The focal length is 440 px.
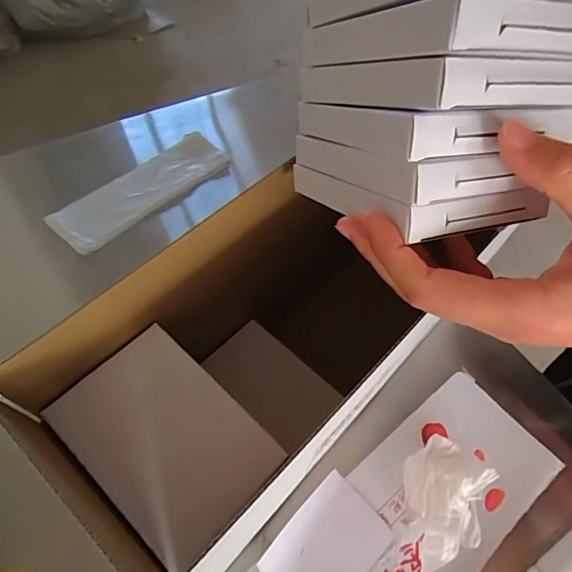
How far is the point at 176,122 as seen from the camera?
2.522 ft

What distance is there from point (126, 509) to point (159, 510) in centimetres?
1.8

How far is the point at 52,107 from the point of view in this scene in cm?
177.5

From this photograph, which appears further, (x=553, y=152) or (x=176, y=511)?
(x=176, y=511)

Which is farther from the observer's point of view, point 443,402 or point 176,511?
point 443,402

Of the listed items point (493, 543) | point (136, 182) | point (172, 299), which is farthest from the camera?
point (136, 182)

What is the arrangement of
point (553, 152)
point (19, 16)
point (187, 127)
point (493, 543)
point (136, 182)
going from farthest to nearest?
point (19, 16), point (187, 127), point (136, 182), point (493, 543), point (553, 152)

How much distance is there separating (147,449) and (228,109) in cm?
66.0

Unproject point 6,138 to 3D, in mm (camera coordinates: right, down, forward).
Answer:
(-1056, -558, 1711)

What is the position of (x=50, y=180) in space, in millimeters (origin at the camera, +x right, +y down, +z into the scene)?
(-356, -159, 683)

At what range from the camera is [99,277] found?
1.981 feet

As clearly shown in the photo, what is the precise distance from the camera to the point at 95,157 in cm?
71.3

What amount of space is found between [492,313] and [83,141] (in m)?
0.712

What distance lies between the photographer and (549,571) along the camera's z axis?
0.380 metres

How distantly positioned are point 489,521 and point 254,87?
751 mm

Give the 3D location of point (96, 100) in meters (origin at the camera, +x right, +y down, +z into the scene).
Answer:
(-0.775, -0.759, 1.849)

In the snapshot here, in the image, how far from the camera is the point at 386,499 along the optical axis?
16.53 inches

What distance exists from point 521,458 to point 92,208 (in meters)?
0.615

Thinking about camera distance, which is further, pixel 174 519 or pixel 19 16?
pixel 19 16

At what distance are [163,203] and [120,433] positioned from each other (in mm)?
444

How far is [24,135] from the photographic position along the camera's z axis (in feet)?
5.725

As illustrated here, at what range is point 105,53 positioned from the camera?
6.105 ft

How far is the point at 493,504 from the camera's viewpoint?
0.416 metres
